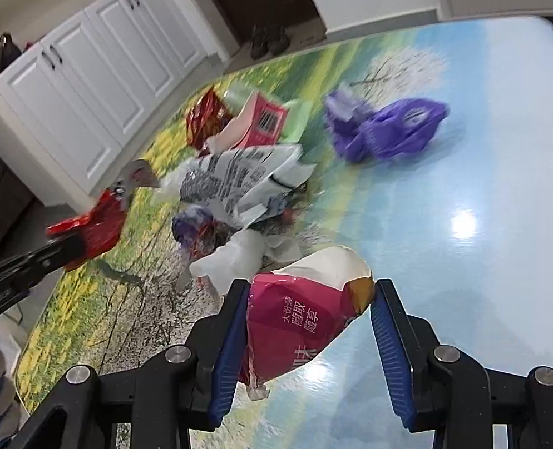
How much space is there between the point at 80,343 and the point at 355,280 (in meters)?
0.31

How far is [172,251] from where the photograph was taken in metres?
0.31

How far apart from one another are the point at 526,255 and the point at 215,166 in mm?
197

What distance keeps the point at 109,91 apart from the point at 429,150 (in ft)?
6.62

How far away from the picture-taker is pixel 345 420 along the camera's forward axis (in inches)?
5.88

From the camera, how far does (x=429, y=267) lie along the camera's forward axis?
0.18m

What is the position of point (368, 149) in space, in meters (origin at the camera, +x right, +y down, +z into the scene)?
(0.067, -0.055, 0.243)

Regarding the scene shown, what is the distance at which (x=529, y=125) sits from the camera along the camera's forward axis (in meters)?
0.19

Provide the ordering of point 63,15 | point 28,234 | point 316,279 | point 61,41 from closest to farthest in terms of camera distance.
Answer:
point 316,279, point 61,41, point 63,15, point 28,234

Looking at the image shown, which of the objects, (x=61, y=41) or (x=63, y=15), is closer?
(x=61, y=41)

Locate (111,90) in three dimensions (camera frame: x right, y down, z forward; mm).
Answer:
(-1002, -768, 1765)

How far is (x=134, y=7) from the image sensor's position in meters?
1.79

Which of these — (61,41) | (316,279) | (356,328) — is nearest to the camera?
(316,279)

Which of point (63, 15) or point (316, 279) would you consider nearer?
point (316, 279)

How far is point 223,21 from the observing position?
2272mm

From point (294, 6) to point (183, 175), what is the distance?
88.68 inches

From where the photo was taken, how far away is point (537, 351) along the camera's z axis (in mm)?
119

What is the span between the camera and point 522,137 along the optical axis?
19.2cm

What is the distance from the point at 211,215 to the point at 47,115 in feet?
5.72

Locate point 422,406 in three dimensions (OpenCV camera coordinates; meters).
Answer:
(0.031, 0.041, 0.064)

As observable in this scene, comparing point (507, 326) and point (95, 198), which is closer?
point (507, 326)

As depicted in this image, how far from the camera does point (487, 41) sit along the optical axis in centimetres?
27.7

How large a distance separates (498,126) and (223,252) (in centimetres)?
21.7
